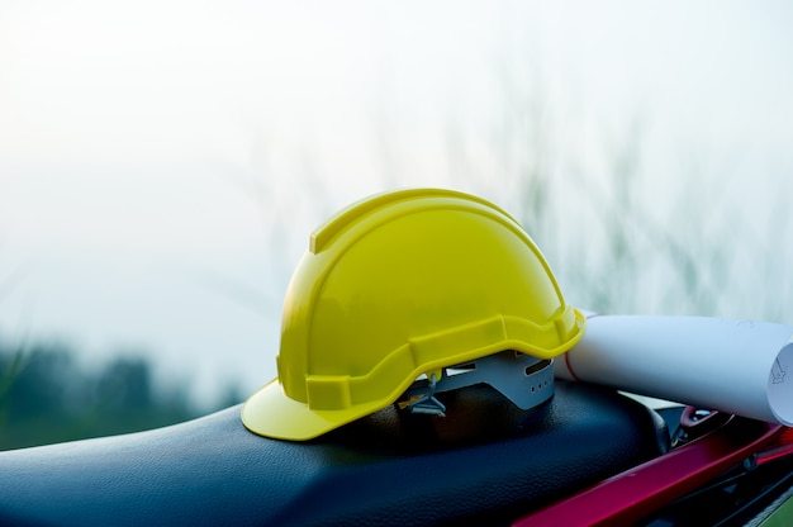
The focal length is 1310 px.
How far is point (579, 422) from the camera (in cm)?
108.5
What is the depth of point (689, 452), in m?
1.122
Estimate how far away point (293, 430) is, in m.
1.048
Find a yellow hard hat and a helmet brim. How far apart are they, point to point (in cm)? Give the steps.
Yellow hard hat: pixel (404, 308), depth ≈ 104.6 cm
Helmet brim: pixel (293, 416), depth ≈ 106.8 cm
Offset across the image ≈ 12.7 cm
Depth offset = 106.8 - 104.6 = 2.2 cm
Straight-line distance = √(offset across the image² + depth offset²) = √(12.7² + 2.2²) = 12.9 cm
